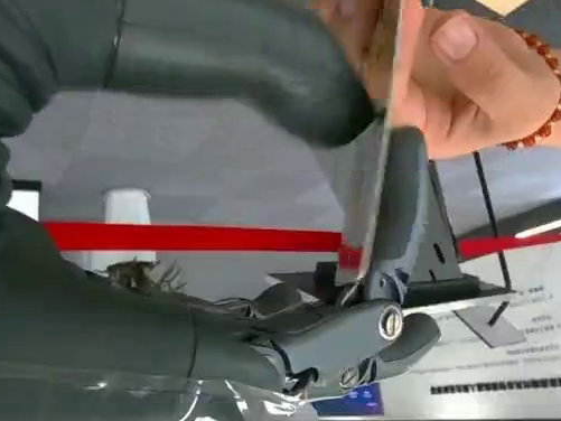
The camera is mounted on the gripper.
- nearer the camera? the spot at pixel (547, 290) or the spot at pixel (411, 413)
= spot at pixel (547, 290)
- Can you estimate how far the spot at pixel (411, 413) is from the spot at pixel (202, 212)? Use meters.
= 3.80
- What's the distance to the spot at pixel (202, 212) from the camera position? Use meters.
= 3.36
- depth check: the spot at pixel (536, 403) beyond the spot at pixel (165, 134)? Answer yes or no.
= Yes.
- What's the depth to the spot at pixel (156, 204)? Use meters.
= 3.11
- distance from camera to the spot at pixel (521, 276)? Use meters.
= 4.62
